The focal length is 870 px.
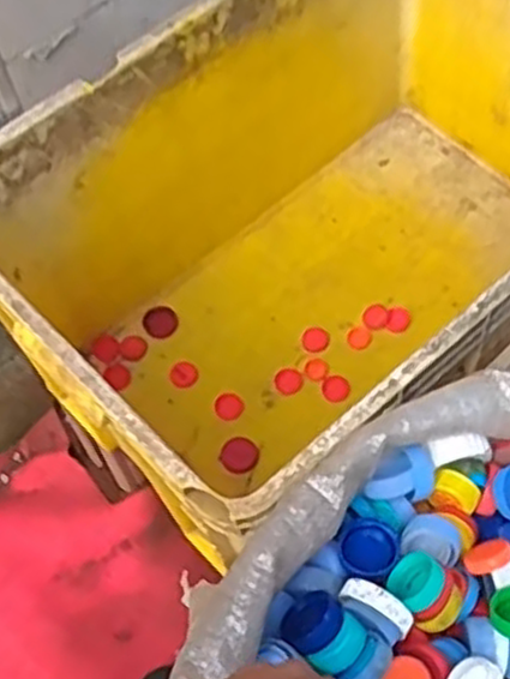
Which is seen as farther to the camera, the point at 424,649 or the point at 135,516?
the point at 135,516

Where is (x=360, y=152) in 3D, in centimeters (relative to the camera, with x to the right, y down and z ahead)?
(13.9, -23.9, 115.9)

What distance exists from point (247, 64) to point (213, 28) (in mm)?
67

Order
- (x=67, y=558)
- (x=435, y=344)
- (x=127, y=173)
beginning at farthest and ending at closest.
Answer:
(x=67, y=558), (x=127, y=173), (x=435, y=344)

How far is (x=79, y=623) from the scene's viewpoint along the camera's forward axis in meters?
1.332

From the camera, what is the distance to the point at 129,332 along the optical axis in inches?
41.67

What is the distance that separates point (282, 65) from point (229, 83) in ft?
0.230

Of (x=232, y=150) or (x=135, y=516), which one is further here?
(x=135, y=516)

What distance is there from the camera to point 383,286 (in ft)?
3.419

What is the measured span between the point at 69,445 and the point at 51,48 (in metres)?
0.648

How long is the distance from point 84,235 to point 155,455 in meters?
0.377

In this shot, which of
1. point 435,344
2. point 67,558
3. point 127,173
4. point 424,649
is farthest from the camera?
point 67,558

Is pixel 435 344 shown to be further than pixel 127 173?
No

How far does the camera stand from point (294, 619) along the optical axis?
43.1cm

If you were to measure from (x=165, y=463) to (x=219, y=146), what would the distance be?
18.41 inches

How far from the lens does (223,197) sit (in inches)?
41.46

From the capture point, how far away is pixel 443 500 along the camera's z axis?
46.6cm

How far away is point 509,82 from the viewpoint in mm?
996

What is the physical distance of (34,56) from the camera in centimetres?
108.1

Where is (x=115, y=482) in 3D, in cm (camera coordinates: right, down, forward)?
(-22.3, 23.3, 140.9)

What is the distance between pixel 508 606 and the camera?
422mm

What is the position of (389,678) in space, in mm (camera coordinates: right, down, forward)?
(65, 165, 401)

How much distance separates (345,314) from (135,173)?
0.282 m
